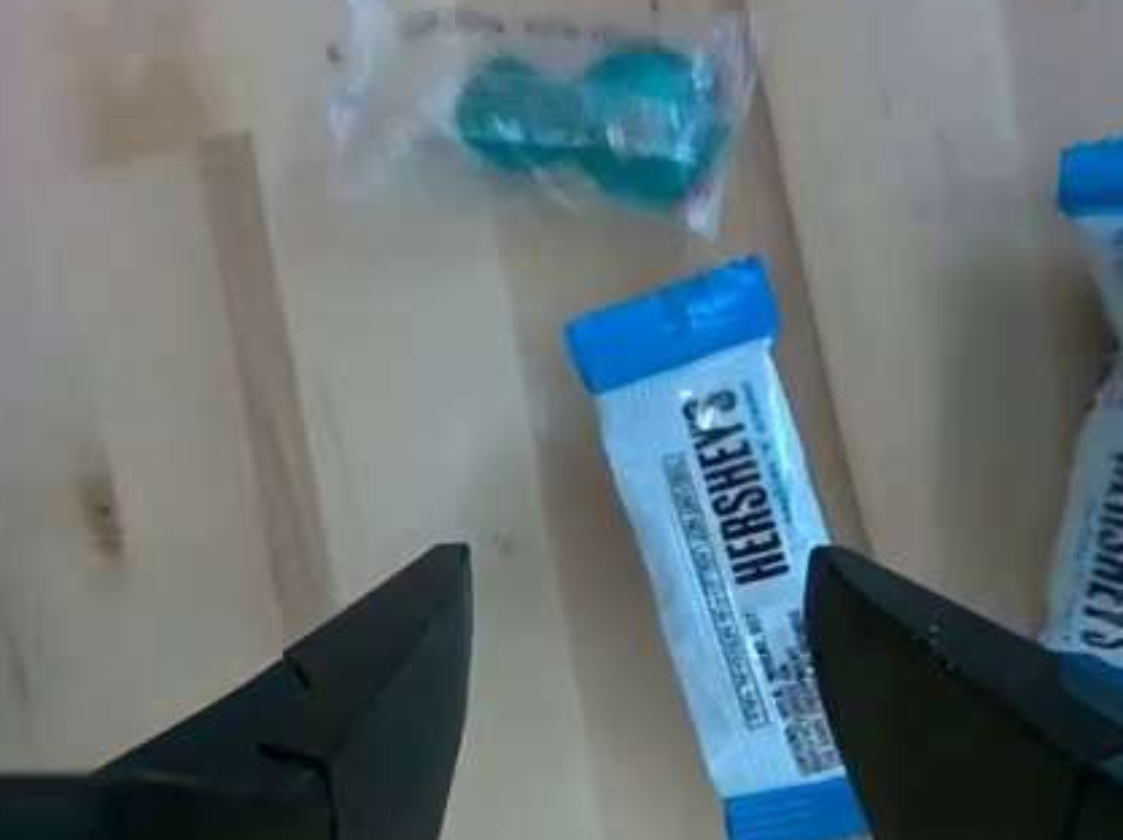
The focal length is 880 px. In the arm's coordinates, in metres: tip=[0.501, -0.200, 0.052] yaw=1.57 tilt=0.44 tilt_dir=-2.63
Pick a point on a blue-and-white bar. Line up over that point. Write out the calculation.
Blue-and-white bar: pixel (717, 553)
Spot straight below the gripper: (691, 566)
Offset right in the picture ≈ 0.004 m
Offset up in the picture ≈ 0.002 m
Picture right, in the arm's axes = (cos(yaw), sin(yaw)) = (cos(1.57), sin(1.57)) = (0.001, 1.000)
Picture up, in the arm's axes = (-sin(yaw), cos(yaw)) = (-1.000, 0.001)
Move = offset right * picture right + offset up * picture up = 0.004 * (0.001, 1.000) + 0.002 * (-1.000, 0.001) = (-0.002, 0.004) m
Goal = tip + move = (0.501, -0.200) + (-0.002, 0.004) = (0.499, -0.196) m
Distance to move = sqrt((-0.002)^2 + 0.004^2) = 0.004 m
Already lined up (within 0.02 m)? 0.004 < 0.02, so yes
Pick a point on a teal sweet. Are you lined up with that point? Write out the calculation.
Teal sweet: pixel (583, 122)
Spot straight below the gripper: (691, 566)
Offset right in the picture ≈ -0.018 m
Offset up in the picture ≈ 0.074 m
Picture right, in the arm's axes = (cos(yaw), sin(yaw)) = (cos(1.57), sin(1.57)) = (0.001, 1.000)
Picture up, in the arm's axes = (-sin(yaw), cos(yaw)) = (-1.000, 0.001)
Move = offset right * picture right + offset up * picture up = -0.018 * (0.001, 1.000) + 0.074 * (-1.000, 0.001) = (-0.074, -0.018) m
Goal = tip + move = (0.501, -0.200) + (-0.074, -0.018) = (0.427, -0.218) m
Distance to move = sqrt((-0.074)^2 + (-0.018)^2) = 0.076 m
Lined up (within 0.02 m)? 0.076 >= 0.02, so no
